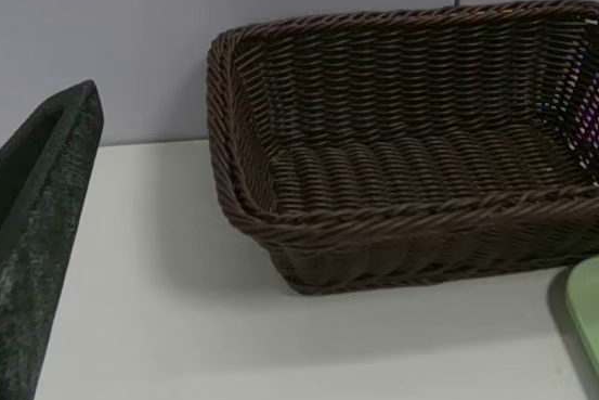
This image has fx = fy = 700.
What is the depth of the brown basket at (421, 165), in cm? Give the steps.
Real size ≈ 18.8 cm
Edges: (441, 9), (466, 277)
Size in pixels = √((466 - 441)² + (277 - 9)²) = 269 px
Depth = focal length · real size / size in pixels = 700 · 18.8 / 269 = 48.9 cm
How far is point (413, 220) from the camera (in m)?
0.355
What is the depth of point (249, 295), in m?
0.441
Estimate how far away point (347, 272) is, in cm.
41.6
